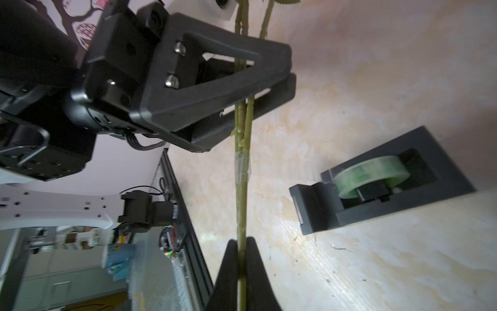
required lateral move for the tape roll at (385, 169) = Right
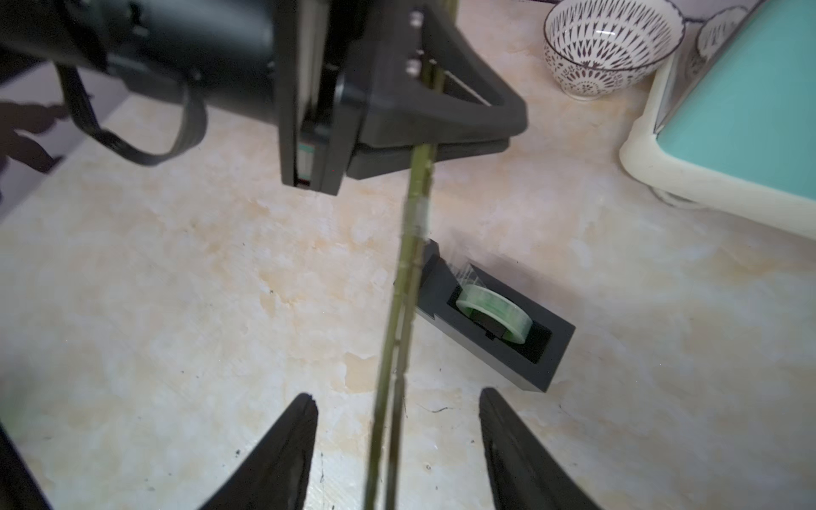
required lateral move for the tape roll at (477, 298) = Right
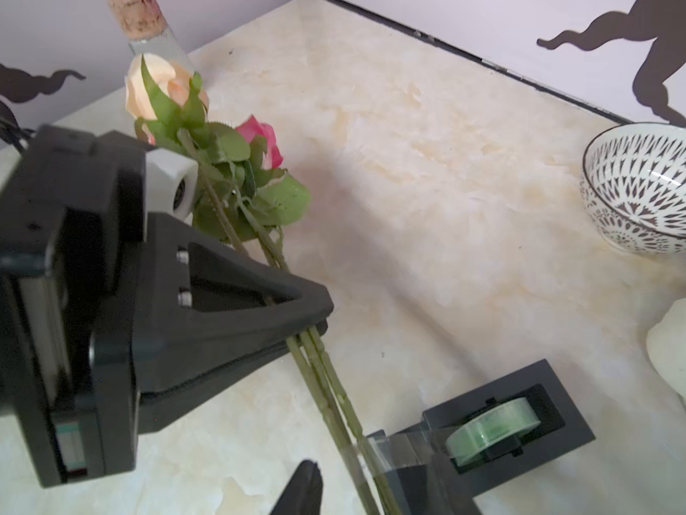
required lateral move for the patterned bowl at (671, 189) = Right
